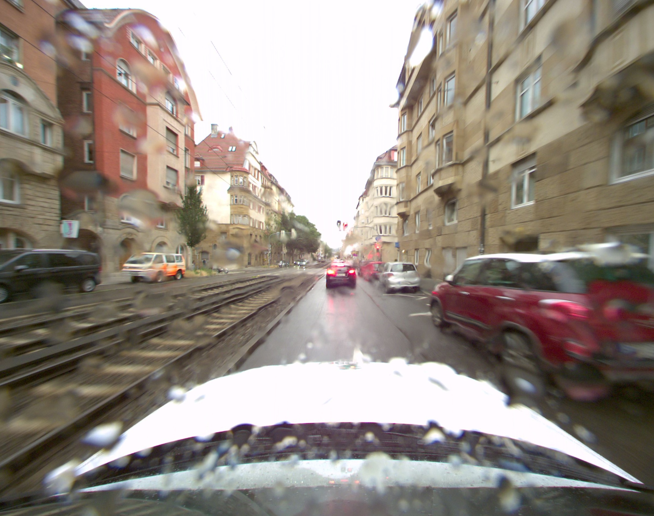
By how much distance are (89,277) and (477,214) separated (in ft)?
60.7

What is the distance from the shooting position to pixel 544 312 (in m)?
2.85

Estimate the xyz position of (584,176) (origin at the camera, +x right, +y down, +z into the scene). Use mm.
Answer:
(7136, -2242, 7094)

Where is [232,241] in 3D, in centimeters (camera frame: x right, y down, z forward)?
(-1608, -287, 4596)

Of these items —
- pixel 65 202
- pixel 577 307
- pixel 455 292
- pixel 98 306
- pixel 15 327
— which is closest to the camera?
pixel 577 307

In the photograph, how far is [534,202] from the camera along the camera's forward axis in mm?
8960

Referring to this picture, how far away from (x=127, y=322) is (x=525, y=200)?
13.2 meters

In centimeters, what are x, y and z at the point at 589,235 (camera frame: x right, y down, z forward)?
(712, -59, 690)

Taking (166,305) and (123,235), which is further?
(123,235)

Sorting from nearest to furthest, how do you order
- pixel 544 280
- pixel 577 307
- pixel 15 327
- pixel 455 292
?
pixel 577 307 < pixel 544 280 < pixel 455 292 < pixel 15 327

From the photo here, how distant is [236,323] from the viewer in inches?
251

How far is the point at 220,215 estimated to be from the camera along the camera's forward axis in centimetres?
4599

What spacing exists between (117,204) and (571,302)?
25261mm

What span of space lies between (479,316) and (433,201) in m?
16.3

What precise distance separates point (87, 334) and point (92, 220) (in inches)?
680

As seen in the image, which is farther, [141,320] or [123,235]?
[123,235]

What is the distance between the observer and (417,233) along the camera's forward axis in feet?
72.6

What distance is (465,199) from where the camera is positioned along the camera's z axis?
13.9m

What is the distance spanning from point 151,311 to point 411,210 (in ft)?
72.1

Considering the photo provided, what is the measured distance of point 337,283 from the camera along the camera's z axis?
14.6 m

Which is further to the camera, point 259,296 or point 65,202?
point 65,202

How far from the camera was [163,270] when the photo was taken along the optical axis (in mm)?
17833

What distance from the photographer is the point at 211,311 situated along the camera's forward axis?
314 inches
